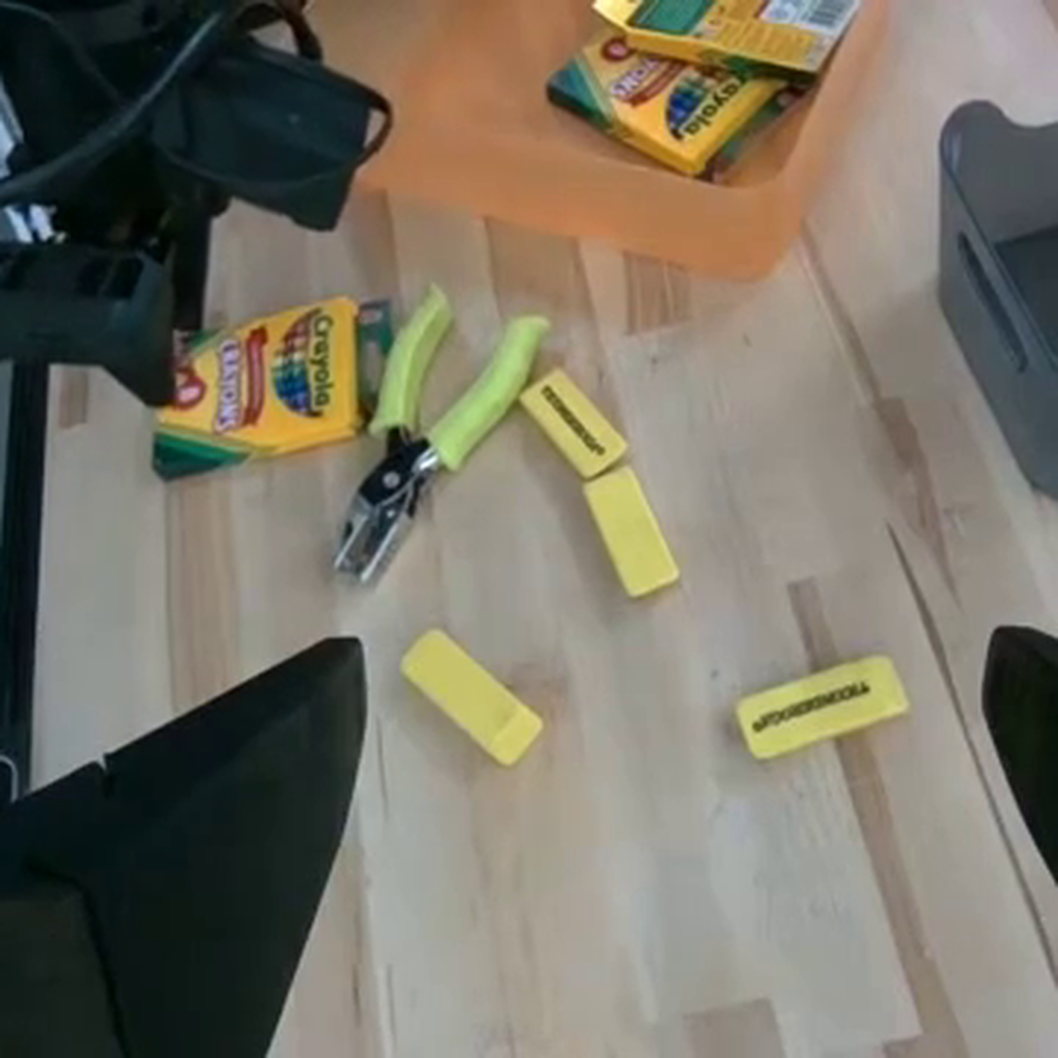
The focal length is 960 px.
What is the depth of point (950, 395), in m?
0.38
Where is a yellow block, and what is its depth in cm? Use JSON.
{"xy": [504, 724], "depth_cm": 35.2}
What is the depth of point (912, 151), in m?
0.43
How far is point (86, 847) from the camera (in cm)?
6.1
